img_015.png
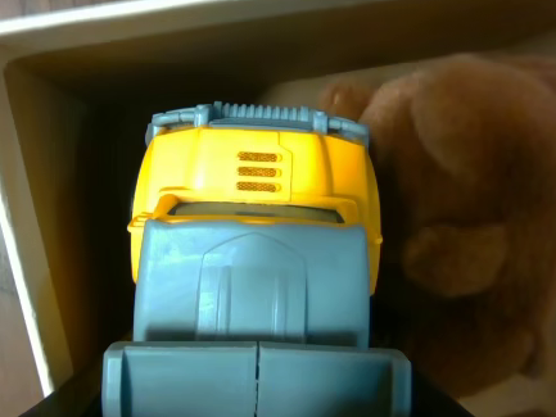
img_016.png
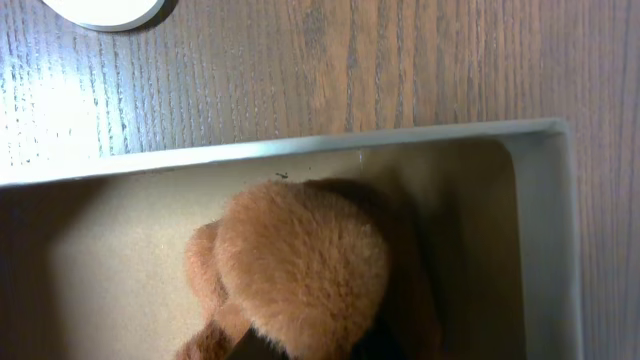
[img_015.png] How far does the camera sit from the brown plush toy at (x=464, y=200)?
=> 4.6 inches
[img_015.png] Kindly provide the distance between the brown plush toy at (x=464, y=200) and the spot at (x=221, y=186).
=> 2.8 inches
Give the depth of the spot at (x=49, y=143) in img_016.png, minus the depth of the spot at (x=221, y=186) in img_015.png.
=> 1.9 inches
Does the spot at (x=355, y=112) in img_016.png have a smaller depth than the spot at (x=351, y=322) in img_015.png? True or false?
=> False
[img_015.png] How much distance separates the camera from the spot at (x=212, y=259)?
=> 2.8 inches
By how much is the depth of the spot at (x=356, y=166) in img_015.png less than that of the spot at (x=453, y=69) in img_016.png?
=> 3.3 inches
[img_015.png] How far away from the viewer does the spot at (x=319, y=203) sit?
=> 3.3 inches
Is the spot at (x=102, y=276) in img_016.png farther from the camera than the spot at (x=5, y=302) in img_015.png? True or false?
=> False
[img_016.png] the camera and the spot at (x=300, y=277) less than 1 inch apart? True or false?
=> False
